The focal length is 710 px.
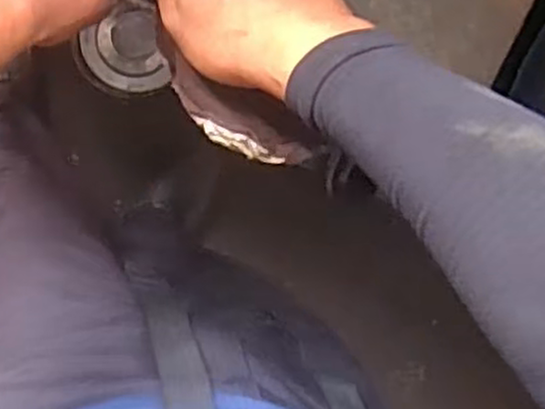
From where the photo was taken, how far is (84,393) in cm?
51.2

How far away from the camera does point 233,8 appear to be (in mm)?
378

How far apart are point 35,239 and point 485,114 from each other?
465 millimetres

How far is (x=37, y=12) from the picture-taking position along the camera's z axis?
0.37 meters

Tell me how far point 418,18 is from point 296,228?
0.73m

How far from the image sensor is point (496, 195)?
30.5cm

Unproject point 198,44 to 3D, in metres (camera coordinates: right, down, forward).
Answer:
(-0.041, -0.089, 0.392)

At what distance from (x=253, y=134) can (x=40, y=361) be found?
259 millimetres

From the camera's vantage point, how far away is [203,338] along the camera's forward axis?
0.56 metres

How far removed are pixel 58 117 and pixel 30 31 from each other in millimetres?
923

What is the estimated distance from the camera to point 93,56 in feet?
3.56

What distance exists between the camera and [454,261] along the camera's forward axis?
0.32 meters

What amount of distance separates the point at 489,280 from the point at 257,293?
622mm

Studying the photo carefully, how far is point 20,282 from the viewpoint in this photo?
0.61 m

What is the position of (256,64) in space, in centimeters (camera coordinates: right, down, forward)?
(-0.9, -7.3, 37.4)

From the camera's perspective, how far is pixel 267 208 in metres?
1.26

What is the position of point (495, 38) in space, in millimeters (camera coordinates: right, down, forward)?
(163, -127, 574)

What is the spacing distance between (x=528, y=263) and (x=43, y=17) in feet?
0.87
